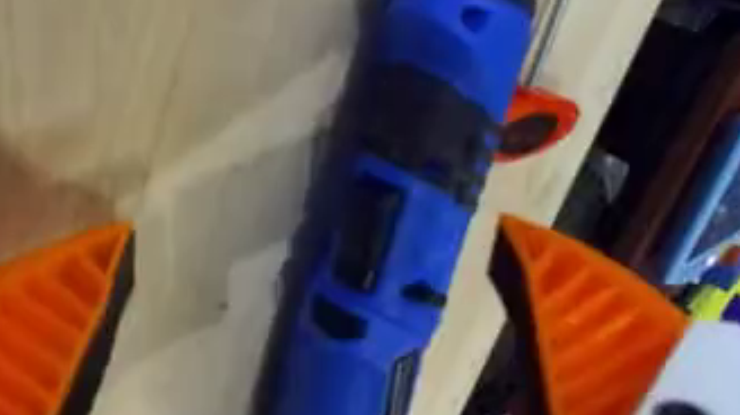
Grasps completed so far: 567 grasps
**What depth does the camera see the spot at 235,10 at?**
The picture puts the spot at 235,10 at a depth of 0.186 m.

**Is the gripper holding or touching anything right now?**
No, its fingers are open and not holding anything.

**the depth at the blue screwdriver seen at 393,226?**
Measured from the camera, the blue screwdriver seen at 393,226 is 0.217 m away.

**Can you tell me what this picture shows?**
A blue and black tool-like object lies on a pale wooden surface between two orange gripper fingers, with some blurry clutter off to the right.

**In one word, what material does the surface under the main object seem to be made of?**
Wood

**Could you estimate how far the spot at 215,136 is from the camera?**
The camera sees the spot at 215,136 at a depth of 0.204 m.

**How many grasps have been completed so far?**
So far, 567 grasps have been completed.

**What's the distance from my viewpoint to the spot at 492,104?**
In this image, the depth of the spot at 492,104 is roughly 0.213 m.

